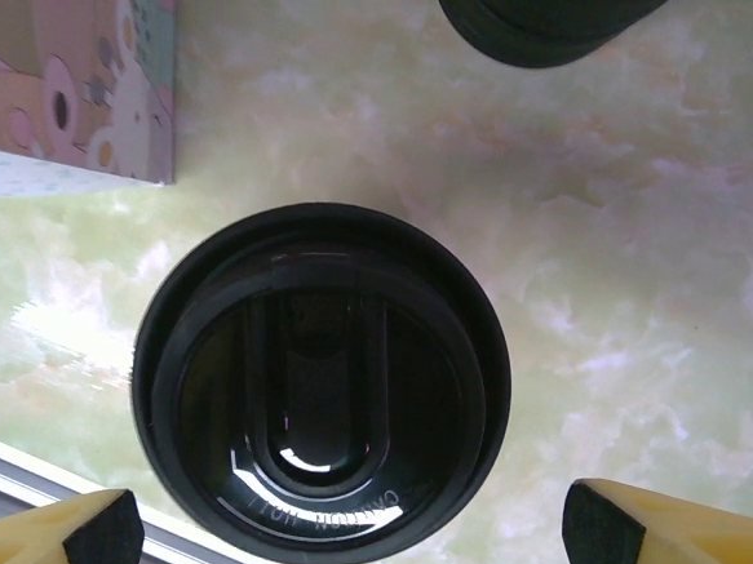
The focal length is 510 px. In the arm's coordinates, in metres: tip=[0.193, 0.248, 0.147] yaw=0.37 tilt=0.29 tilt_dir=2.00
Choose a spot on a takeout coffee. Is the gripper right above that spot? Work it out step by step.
Takeout coffee: at (320, 400)
Where the gripper would land: (353, 472)
Gap right in the picture ≈ -0.006 m
Gap up in the picture ≈ 0.016 m
Picture right, in the arm's axes = (cos(yaw), sin(yaw)) = (cos(0.37), sin(0.37)) = (0.932, 0.362)
Picture up, in the arm's axes = (-sin(yaw), cos(yaw)) = (-0.362, 0.932)
Move = gap right · picture right + gap up · picture up = -0.006 · (0.932, 0.362) + 0.016 · (-0.362, 0.932) = (-0.011, 0.013) m
Target = tip + move = (0.193, 0.248) + (-0.011, 0.013) = (0.182, 0.261) m
Length of the move = √((-0.011)² + 0.013²) = 0.017 m
Lined up (within 0.02 m)? 0.017 < 0.02, so yes
